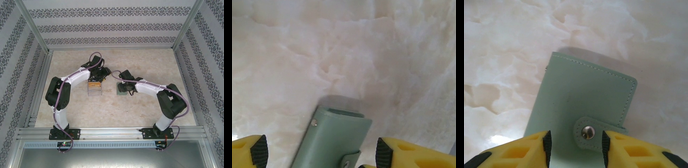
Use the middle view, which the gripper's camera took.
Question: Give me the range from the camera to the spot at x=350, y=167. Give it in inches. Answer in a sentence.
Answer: From the viewpoint of this photo, the spot at x=350, y=167 is 9.7 inches away.

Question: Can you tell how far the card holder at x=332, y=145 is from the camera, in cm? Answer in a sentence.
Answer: Looking through the camera, the card holder at x=332, y=145 is about 21.2 centimetres away.

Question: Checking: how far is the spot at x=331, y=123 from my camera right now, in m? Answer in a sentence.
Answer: The spot at x=331, y=123 sits 0.199 metres from the camera.

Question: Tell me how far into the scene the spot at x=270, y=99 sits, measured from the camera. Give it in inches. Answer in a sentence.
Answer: The camera is separated from the spot at x=270, y=99 by 6.5 inches.

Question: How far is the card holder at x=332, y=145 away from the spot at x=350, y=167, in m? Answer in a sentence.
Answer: The straight-line distance between the card holder at x=332, y=145 and the spot at x=350, y=167 is 0.052 metres.

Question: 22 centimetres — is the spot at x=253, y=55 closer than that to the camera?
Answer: Yes.

